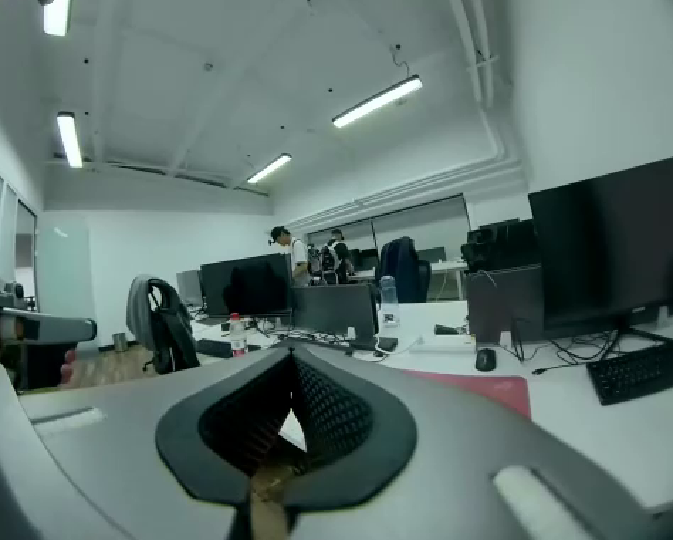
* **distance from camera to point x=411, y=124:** 298cm
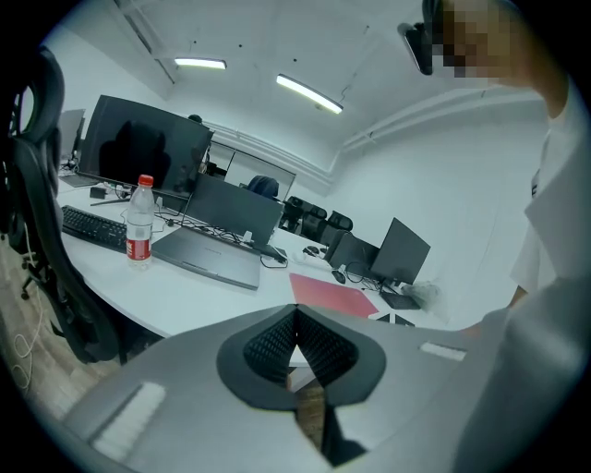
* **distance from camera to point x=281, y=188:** 363cm
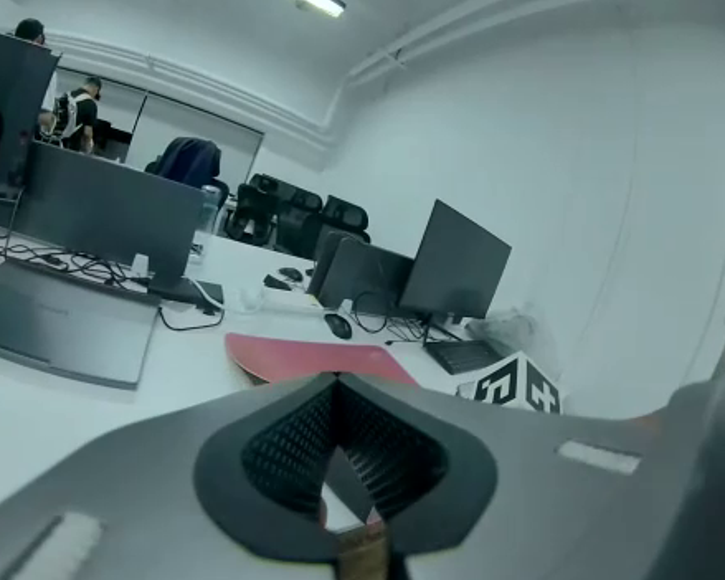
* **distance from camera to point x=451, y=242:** 81cm
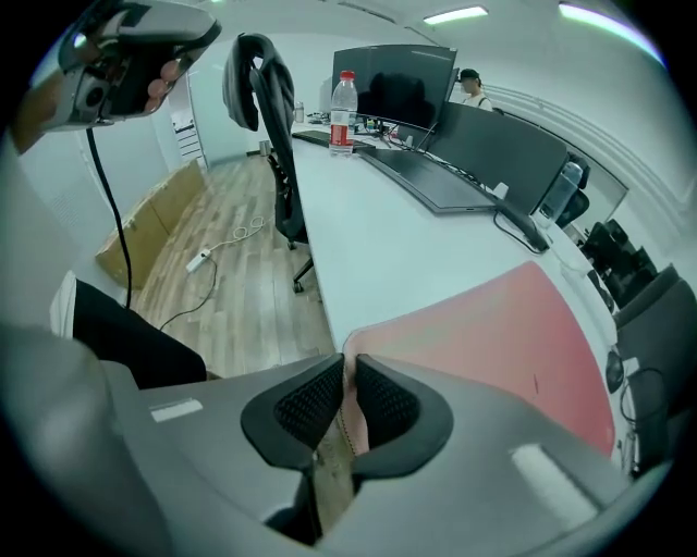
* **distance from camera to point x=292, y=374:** 7cm
